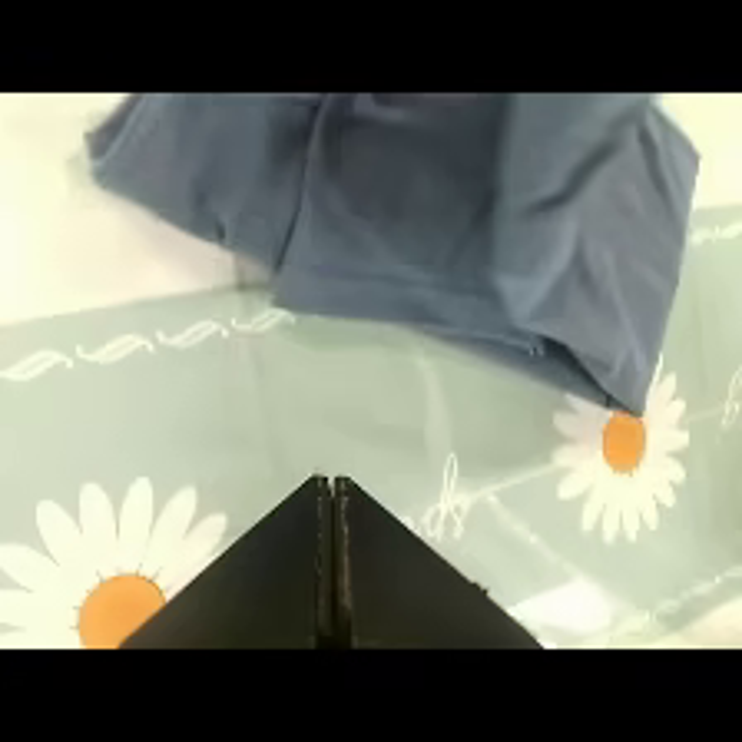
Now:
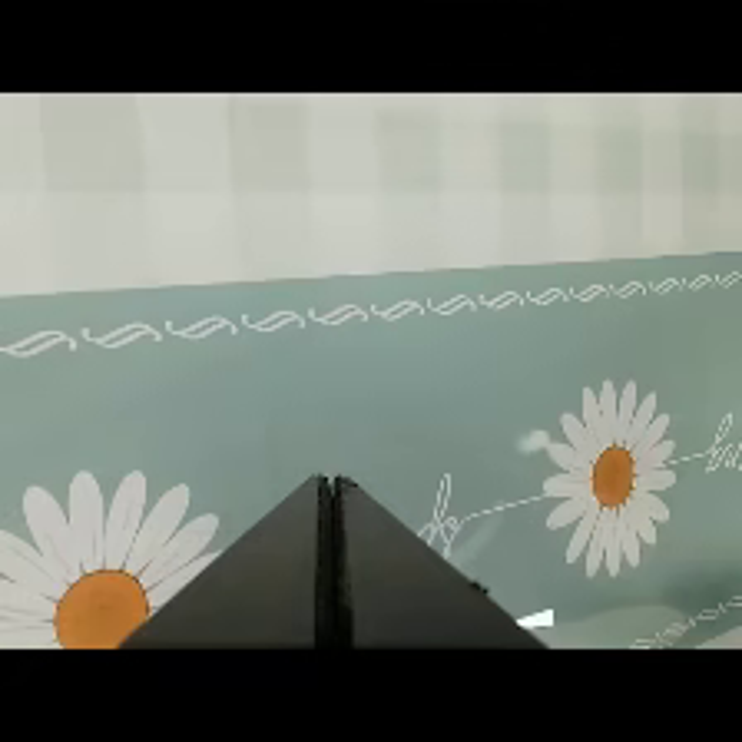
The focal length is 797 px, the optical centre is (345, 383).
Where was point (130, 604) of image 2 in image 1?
[148, 605]
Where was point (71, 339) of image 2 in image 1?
[67, 358]
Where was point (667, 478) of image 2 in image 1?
[680, 439]
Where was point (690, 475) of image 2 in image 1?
[704, 433]
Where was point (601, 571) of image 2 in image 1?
[619, 536]
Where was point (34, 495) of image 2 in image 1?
[46, 508]
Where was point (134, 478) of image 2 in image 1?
[140, 485]
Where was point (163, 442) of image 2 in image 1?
[166, 448]
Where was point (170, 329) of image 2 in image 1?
[162, 339]
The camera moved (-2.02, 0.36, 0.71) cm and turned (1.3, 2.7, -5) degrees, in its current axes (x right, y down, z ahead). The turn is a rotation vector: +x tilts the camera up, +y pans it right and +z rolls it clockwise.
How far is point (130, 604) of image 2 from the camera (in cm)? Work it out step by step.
Match in image 1: (148, 605)
Lens distortion: small
Corrected for the turn = (148, 605) rotated by (-1.3, -2.7, 5) degrees = (86, 608)
Shift in x = 86 - 130 = -44 px
Pixels from centre = 86 - 345 = -259 px
Depth = (focal length * move right - pixels from centre * move ahead) / shift = (797 * (-2.02) - (-259) * 0.71) / (-44) = (-1609.94 - (-183.89)) / (-44) = -1426.05 / (-44) = 32.4 cm
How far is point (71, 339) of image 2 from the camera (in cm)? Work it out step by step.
Match in image 1: (67, 358)
Lens distortion: small
Corrected for the turn = (67, 358) rotated by (-1.3, -2.7, 5) degrees = (27, 350)
Shift in x = 27 - 71 = -44 px
Pixels from centre = 27 - 345 = -318 px
Depth = (focal length * move right - pixels from centre * move ahead) / shift = (797 * (-2.02) - (-318) * 0.71) / (-44) = (-1609.94 - (-225.78)) / (-44) = -1384.16 / (-44) = 31.5 cm
